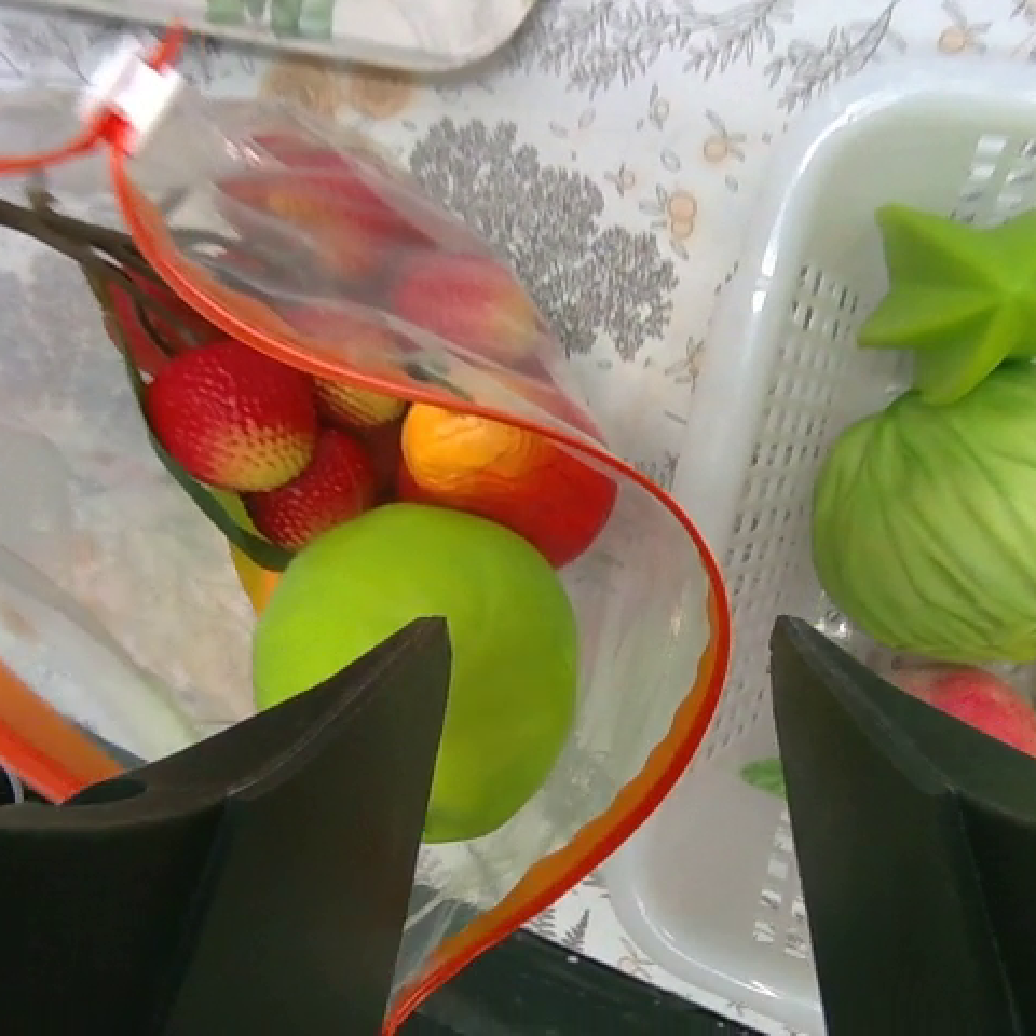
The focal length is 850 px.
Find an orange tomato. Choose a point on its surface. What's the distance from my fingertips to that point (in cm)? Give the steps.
Where the fingertips would meet: at (607, 636), depth: about 14.9 cm
Orange tomato: at (501, 473), depth: about 20.2 cm
Ahead = object depth - fingertip depth = 20.2 - 14.9 = 5.3 cm
Right of the fingertips: about -2.6 cm
Down from the fingertips: about -3.2 cm
Distance = sqrt(ahead^2 + right^2 + down^2) = sqrt(5.3^2 + (-2.6)^2 + (-3.2)^2) = 6.7 cm
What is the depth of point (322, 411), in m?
0.213
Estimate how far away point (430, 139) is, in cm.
35.1
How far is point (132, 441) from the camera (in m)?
0.416
